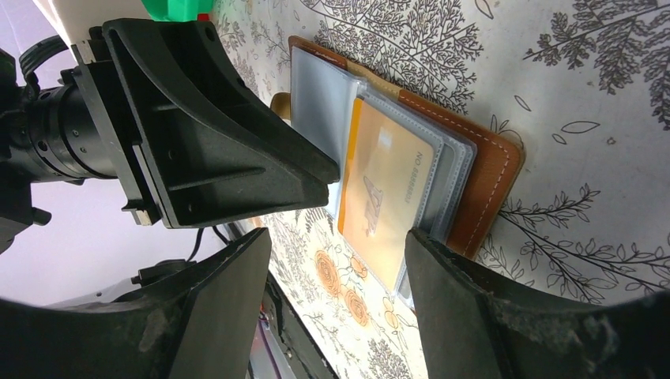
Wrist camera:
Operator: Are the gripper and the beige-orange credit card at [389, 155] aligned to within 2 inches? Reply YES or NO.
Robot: YES.
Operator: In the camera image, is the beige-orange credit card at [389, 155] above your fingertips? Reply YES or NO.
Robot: YES.
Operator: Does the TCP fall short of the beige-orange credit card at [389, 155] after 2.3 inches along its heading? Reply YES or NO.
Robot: NO.
